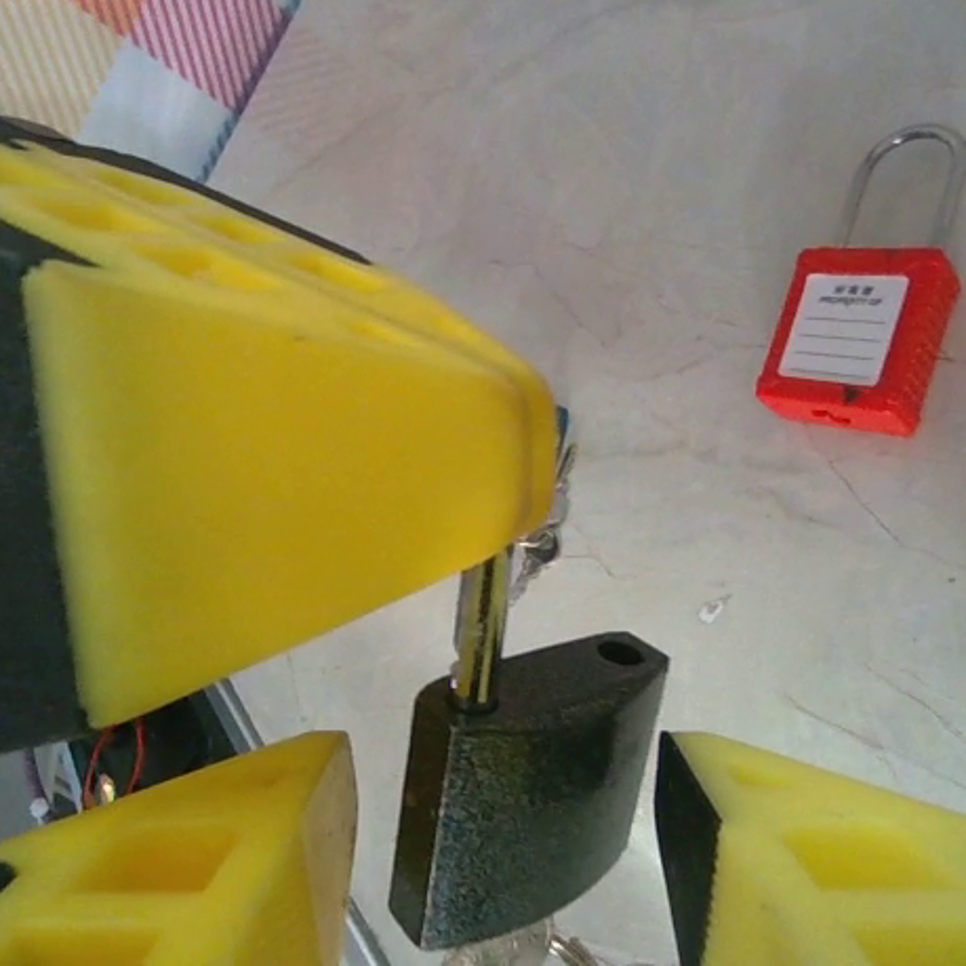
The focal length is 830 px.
Query: After turning the image a quarter turn clockwise, would the red padlock at (861, 335) sit above or below the black padlock at (525, 798)?
Result: below
Query: Does hugging the right side of the frame give more or less clearance from the red padlock at (861, 335) than hugging the left side?
Result: less
Query: Does `assert z(the black padlock at (525, 798)) >= z(the red padlock at (861, 335))` pass, with z the distance along the camera's optical axis?
Result: no
Query: If a photographer sorted just the black padlock at (525, 798) and the red padlock at (861, 335) into near and far layers, would the black padlock at (525, 798) go in the background or the foreground?
Result: the foreground
